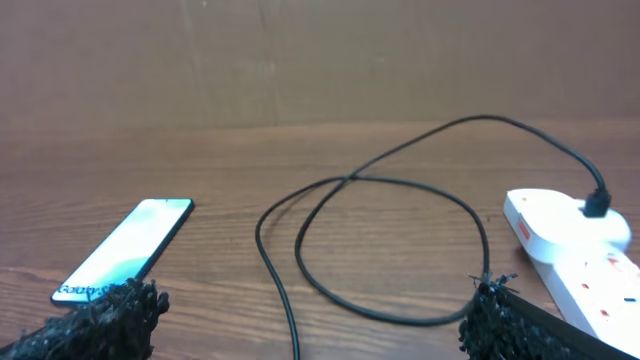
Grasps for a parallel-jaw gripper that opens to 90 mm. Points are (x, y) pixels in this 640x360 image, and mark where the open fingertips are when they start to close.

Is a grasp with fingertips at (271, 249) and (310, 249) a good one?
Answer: No

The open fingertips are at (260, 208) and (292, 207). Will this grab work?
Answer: No

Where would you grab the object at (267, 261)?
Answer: [[252, 233], [276, 231]]

